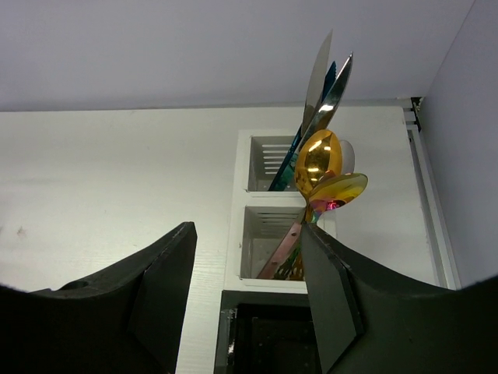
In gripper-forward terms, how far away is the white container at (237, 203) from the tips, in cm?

11.6 cm.

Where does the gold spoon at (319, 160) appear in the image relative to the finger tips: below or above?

Above.

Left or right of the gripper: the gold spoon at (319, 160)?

Right.

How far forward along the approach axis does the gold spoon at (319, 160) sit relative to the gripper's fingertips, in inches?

5.0 in.

